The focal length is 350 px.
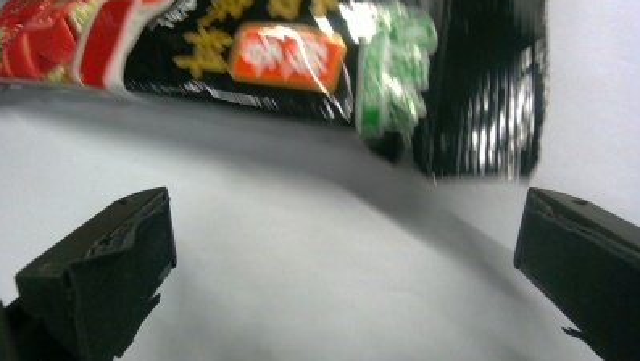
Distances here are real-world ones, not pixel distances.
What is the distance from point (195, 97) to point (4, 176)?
0.11m

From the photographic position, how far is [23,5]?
0.468ft

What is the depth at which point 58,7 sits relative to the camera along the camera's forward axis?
0.14 metres

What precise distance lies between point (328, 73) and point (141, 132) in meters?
0.09

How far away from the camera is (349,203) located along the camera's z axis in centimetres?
12.5

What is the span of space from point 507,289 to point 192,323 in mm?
102

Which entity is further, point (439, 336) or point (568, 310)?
point (439, 336)

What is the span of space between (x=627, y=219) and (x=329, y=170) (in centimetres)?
9.8

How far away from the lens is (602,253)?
0.213ft

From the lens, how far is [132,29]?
122 millimetres

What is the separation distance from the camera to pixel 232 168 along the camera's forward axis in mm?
136

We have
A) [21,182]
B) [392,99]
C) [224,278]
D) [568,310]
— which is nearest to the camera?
[568,310]

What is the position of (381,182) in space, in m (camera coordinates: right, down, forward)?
(0.022, 0.001, 0.126)

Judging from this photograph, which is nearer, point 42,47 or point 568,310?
point 568,310

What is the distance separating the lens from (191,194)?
5.31 inches

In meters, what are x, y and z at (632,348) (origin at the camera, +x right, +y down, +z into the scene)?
(0.054, 0.029, 0.061)

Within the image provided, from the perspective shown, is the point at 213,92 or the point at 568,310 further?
the point at 213,92

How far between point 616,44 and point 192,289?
0.610ft

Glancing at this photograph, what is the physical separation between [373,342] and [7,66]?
17.0 centimetres

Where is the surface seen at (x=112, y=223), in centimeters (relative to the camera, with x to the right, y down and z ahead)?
(-4.2, 0.9, 6.9)

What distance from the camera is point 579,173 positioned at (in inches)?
4.80

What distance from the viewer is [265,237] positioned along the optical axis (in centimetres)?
12.4

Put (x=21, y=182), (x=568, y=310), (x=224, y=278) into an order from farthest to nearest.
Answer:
(x=21, y=182), (x=224, y=278), (x=568, y=310)
